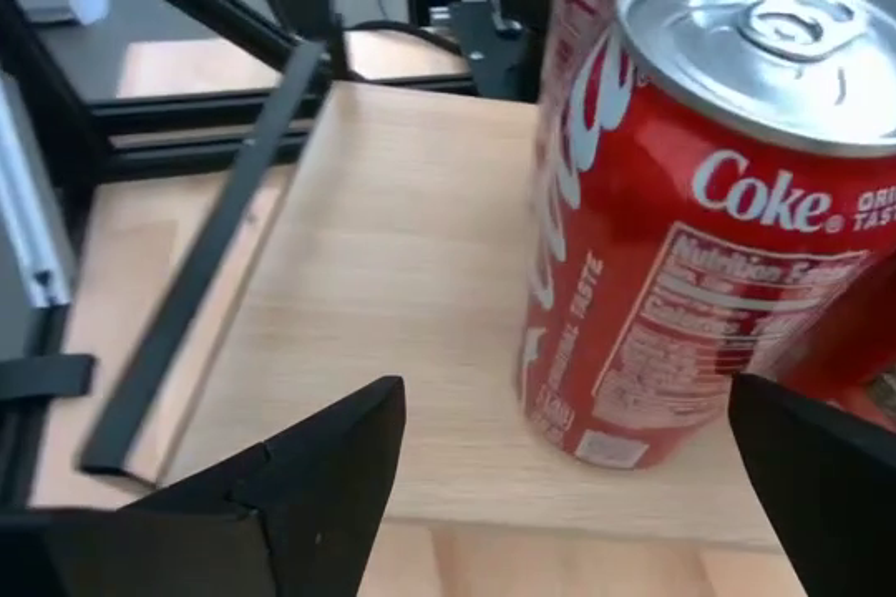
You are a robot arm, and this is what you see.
Q1. When the thin dark bar seen at x=102, y=461 is dragged toward the photo's centre, which side of it trails, left or right?
A1. left

Q2. If a depth cutoff kept only the closer of the can lid seen at x=835, y=77 and the thin dark bar seen at x=102, y=461, would the can lid seen at x=835, y=77 be cut out?
A2. no

Q3. With y pointing up, when moving the mouse from the red Coca-Cola can seen at x=739, y=165 to the thin dark bar seen at x=102, y=461, is the vertical offset negative or positive?
A3. negative

Q4. To make more packing room between the gripper and the thin dark bar seen at x=102, y=461, which direction should the thin dark bar seen at x=102, y=461 be pushed, as seen from the camera, right or left?
A4. left

Q5. Would the can lid seen at x=835, y=77 mostly fit inside a crop of the image's left half?
A5. no

Q6. If an editor dragged the two together until they overlapped, respecting occlusion by depth, which of the thin dark bar seen at x=102, y=461 or the can lid seen at x=835, y=77 would get covered?
A6. the thin dark bar

